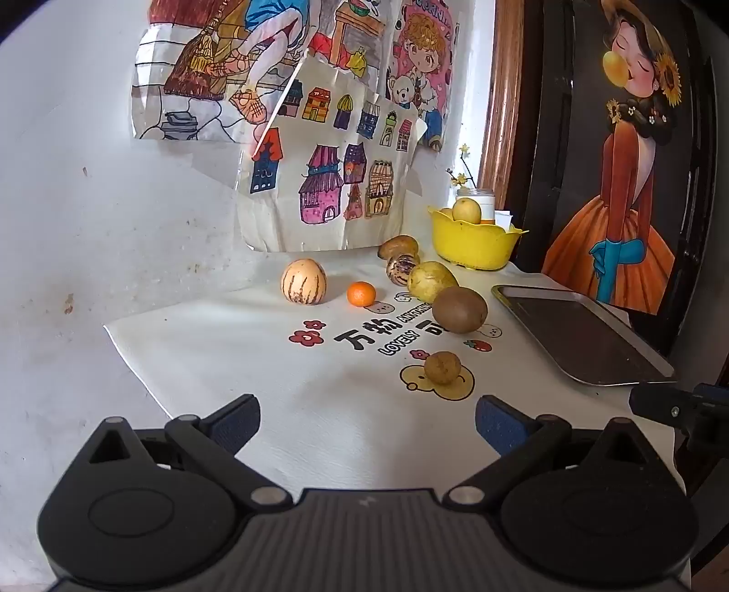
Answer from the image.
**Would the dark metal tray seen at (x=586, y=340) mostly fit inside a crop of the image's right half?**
Yes

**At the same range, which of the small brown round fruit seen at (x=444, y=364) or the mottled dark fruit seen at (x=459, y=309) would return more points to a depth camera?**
The mottled dark fruit

